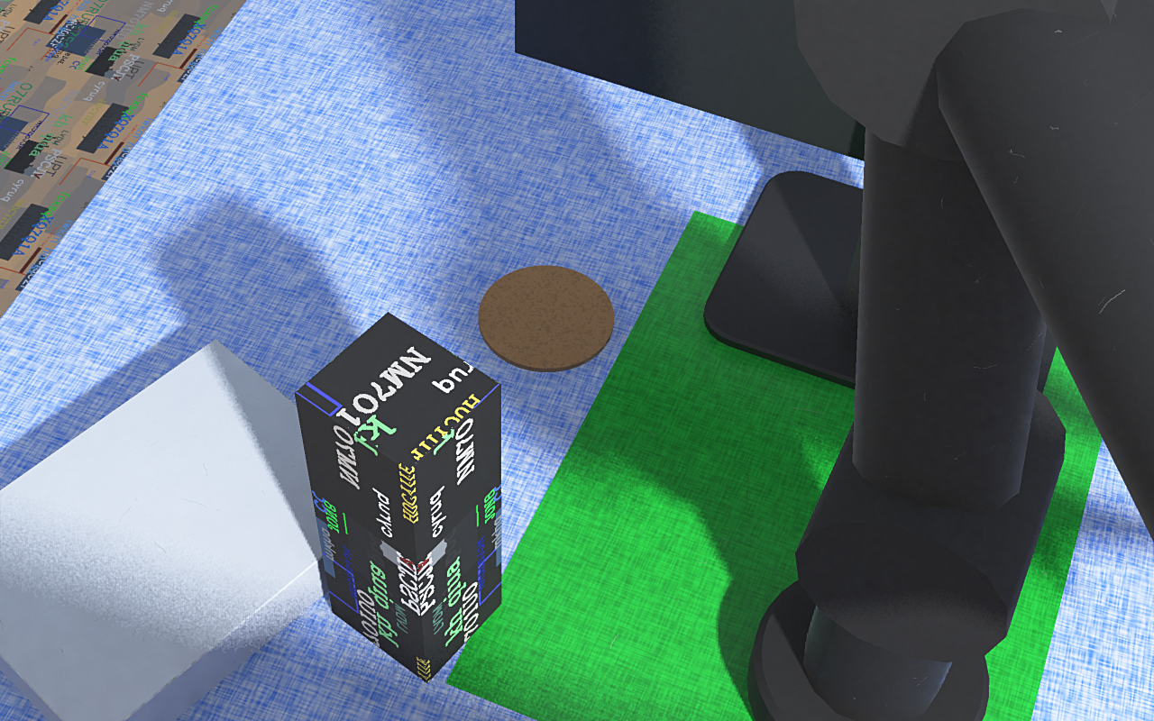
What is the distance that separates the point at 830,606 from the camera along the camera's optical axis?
705mm

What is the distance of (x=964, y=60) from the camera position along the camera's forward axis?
1.499 ft

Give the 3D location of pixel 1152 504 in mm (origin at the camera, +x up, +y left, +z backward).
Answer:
(-39, -155, -418)

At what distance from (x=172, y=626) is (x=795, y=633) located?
33.1 centimetres

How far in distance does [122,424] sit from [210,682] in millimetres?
167

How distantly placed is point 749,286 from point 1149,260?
611 millimetres

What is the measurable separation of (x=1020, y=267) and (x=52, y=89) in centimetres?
199.6

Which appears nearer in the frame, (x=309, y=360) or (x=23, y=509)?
(x=23, y=509)

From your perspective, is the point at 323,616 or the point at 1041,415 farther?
the point at 323,616

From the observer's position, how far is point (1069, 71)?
17.06 inches

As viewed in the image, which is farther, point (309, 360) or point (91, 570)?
point (309, 360)

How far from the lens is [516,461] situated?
93.9cm

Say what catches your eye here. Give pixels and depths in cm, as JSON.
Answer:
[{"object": "coaster", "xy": [545, 318], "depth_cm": 100.6}]

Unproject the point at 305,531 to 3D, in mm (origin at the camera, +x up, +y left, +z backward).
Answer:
(-95, 151, -859)

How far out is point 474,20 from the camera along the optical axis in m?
1.201

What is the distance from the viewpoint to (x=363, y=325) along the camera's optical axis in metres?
1.002

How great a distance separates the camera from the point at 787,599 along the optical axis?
0.844 metres

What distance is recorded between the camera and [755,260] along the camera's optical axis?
1.037m
